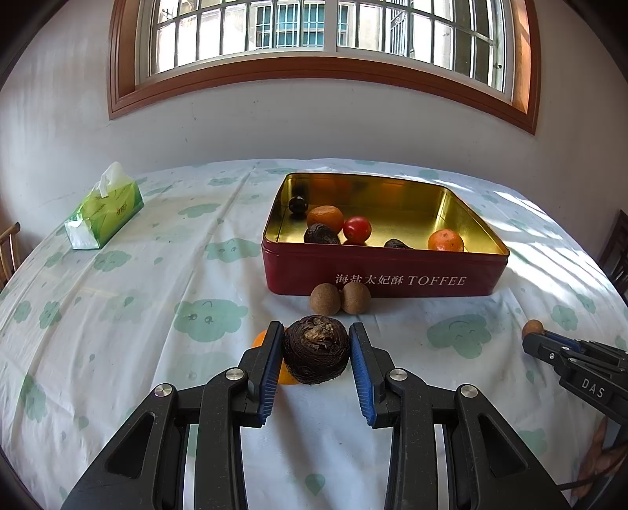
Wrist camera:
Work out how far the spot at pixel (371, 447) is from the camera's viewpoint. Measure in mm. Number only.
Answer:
108
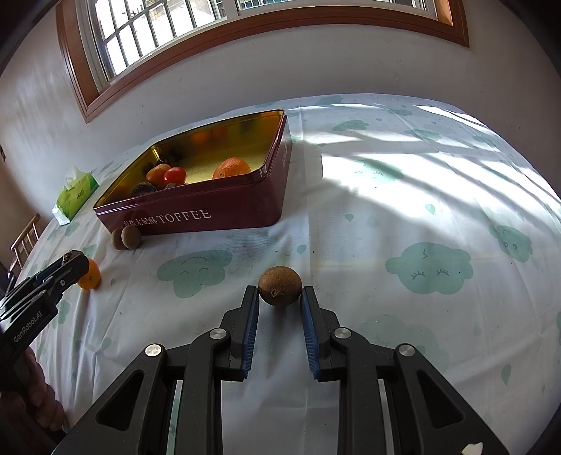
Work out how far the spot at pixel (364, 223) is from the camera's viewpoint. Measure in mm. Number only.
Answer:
160
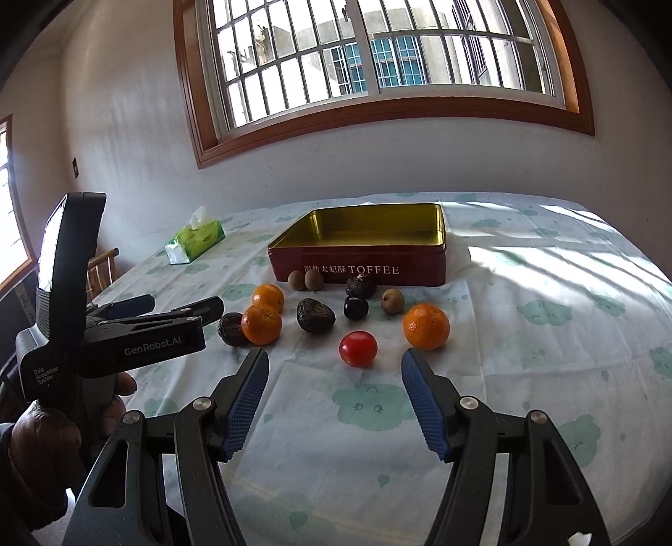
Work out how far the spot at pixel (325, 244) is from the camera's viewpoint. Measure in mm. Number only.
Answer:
453
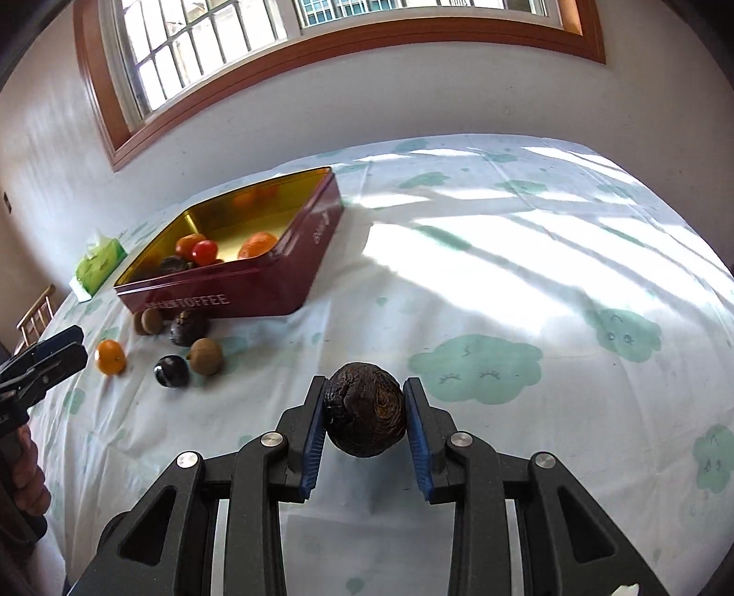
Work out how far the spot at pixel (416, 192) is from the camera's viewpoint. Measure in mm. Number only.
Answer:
310
